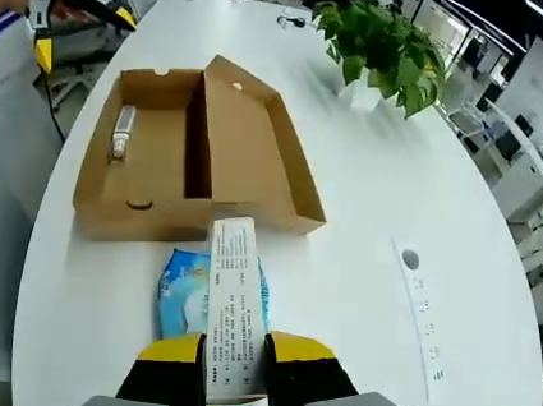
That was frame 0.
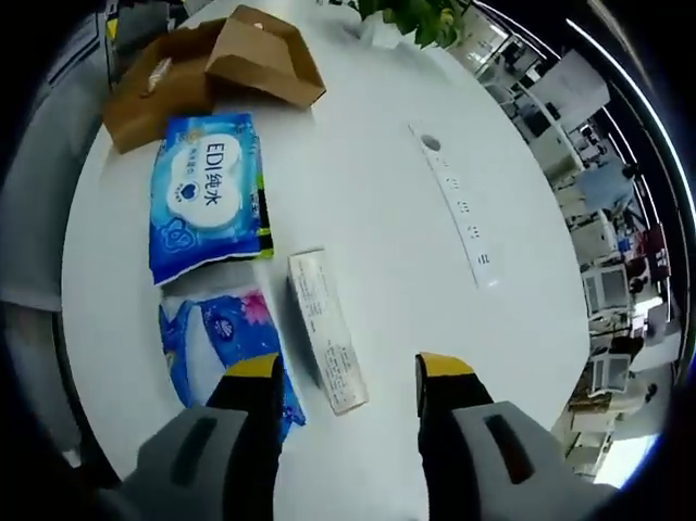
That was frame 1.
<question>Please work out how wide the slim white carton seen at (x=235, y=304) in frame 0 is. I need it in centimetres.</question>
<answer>Around 2.8 cm.</answer>
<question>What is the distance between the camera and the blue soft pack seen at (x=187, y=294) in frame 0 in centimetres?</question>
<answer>Around 26.7 cm.</answer>
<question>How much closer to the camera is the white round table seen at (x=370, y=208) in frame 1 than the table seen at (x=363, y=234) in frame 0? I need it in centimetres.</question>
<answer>13.8 cm.</answer>
